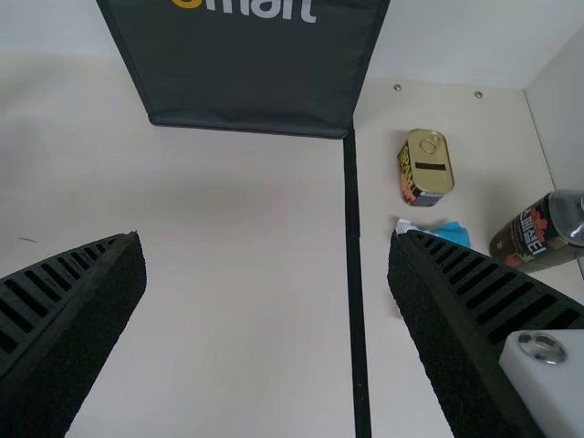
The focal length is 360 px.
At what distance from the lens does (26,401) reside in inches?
2.46

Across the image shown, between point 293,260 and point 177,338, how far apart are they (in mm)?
162

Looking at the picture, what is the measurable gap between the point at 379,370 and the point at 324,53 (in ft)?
1.20

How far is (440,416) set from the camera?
0.39m

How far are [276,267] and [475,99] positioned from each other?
43.7cm

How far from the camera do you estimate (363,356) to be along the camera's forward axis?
41.1 cm

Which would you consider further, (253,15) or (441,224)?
(441,224)

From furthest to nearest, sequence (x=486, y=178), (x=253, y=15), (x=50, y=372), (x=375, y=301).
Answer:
(x=486, y=178), (x=375, y=301), (x=253, y=15), (x=50, y=372)

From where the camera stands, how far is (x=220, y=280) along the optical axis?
0.43m

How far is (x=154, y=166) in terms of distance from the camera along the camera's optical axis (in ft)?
1.62

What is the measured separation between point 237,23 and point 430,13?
0.28 m

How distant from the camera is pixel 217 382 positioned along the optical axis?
0.39 meters

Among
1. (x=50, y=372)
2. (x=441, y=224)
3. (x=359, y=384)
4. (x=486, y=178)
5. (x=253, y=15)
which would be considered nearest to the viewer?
(x=50, y=372)

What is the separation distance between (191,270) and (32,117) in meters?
0.34

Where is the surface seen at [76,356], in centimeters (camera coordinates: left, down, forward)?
(4.6, 3.0, 7.6)

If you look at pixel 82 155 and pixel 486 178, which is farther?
pixel 486 178

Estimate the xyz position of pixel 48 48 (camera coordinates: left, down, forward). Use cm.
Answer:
(38.6, -26.9, 56.0)

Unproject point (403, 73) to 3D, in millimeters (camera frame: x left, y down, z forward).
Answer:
(-182, -238, 585)

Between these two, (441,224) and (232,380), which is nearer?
(232,380)

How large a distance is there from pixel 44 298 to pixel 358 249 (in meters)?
0.41

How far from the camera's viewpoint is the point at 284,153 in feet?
1.70

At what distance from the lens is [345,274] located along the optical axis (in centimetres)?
45.0

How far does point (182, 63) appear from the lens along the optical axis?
0.43m
